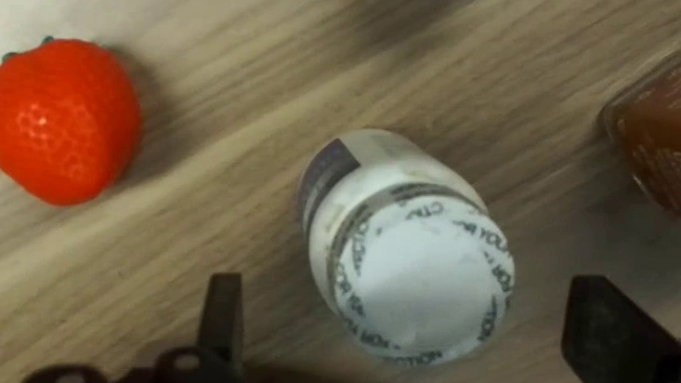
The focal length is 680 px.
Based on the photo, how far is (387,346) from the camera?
152 mm

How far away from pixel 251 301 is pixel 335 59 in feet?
0.285

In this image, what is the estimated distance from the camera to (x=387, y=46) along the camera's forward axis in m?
0.220

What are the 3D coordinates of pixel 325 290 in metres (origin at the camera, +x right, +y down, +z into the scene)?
(-0.004, 0.024, 0.164)

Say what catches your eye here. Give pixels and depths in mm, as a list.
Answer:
- white pill bottle (421, 284): 149 mm

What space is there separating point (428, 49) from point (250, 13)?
5.8 centimetres

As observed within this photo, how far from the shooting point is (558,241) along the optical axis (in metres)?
0.241

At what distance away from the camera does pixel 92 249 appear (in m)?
0.224

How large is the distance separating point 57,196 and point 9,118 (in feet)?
0.078

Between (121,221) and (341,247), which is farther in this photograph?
(121,221)

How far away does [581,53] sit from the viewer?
0.228 meters

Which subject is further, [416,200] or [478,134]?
[478,134]

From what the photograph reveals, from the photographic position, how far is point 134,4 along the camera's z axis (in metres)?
0.208

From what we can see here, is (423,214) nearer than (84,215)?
Yes

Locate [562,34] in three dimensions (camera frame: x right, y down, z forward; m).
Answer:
(0.070, -0.050, 0.225)

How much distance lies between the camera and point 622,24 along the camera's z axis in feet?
0.745

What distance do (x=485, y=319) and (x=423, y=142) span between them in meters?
0.088

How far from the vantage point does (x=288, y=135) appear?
222 mm
